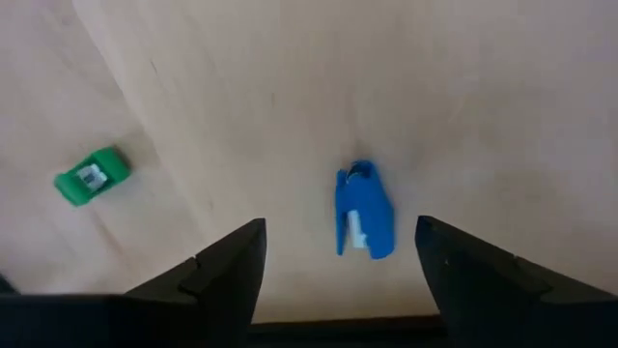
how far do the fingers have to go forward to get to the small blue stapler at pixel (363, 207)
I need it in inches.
0.6 in.
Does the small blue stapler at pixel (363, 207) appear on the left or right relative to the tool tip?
From what I can see, right.
